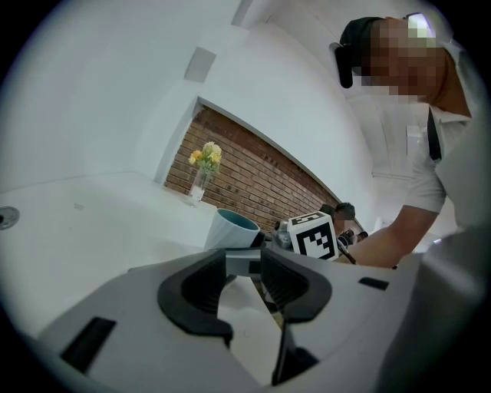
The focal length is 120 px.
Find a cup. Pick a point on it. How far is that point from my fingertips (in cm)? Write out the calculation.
Where the fingertips would meet: at (252, 249), depth ≈ 11.0 cm
Cup: at (231, 231), depth ≈ 15.8 cm
Forward = object depth - fingertip depth = 15.8 - 11.0 = 4.8 cm
Right of the fingertips ≈ -2.7 cm
Down from the fingertips ≈ -0.4 cm
Distance = √(forward² + right² + down²) = √(4.8² + (-2.7)² + (-0.4)²) = 5.5 cm
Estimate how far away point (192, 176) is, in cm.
85.2
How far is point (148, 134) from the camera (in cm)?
51.2
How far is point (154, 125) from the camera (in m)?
0.517
